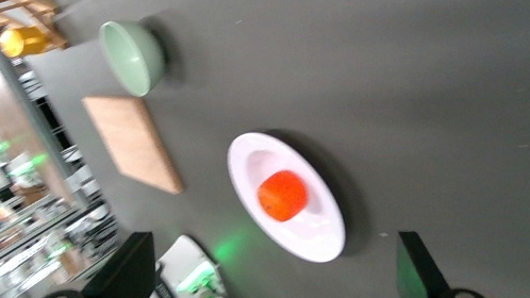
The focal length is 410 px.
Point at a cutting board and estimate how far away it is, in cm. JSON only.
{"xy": [122, 120], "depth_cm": 96.6}
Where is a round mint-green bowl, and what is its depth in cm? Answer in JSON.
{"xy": [134, 75], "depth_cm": 72.9}
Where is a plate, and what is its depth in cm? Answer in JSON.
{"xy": [314, 234], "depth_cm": 60.2}
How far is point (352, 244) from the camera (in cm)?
58.5
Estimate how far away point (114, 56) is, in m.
0.73
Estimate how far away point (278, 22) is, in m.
0.48
